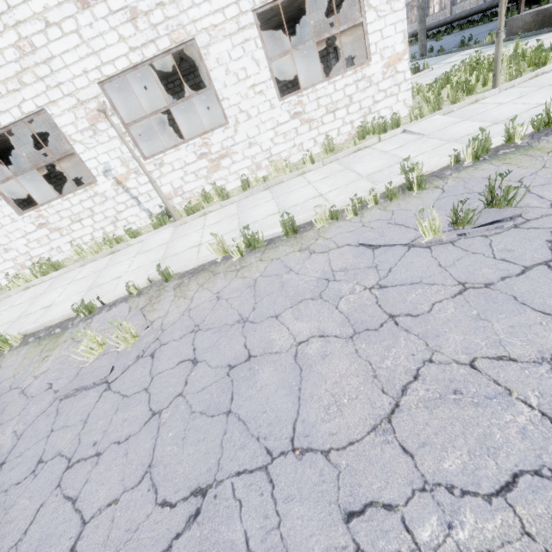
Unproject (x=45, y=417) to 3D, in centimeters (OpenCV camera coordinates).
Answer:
(-298, 183, 357)

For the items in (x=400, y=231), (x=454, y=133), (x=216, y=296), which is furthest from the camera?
(x=454, y=133)

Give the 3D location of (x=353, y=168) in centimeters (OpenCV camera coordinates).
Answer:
(189, -263, 676)

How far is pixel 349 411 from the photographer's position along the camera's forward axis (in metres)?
2.30

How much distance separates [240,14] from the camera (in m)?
7.09

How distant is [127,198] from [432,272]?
30.4ft

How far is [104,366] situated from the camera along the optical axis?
3.95m

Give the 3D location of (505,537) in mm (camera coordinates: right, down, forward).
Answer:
(1245, 1418, 1495)

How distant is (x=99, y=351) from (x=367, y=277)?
4.14 meters

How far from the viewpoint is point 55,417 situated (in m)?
3.51

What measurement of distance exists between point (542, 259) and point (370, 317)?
1.81 metres

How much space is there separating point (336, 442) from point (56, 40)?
10.4m

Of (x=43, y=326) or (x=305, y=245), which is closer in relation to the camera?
(x=305, y=245)

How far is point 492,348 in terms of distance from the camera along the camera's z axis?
2.29m

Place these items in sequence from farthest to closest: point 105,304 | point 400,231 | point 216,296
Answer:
point 105,304, point 216,296, point 400,231

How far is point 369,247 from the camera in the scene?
3998 mm

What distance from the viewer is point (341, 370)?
262cm

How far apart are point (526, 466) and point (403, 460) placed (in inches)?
27.4

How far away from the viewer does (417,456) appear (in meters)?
1.90

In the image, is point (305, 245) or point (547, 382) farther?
point (305, 245)

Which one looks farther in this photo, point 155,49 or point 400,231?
point 155,49

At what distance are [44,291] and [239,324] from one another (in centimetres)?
732

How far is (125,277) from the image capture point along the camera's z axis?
20.7ft
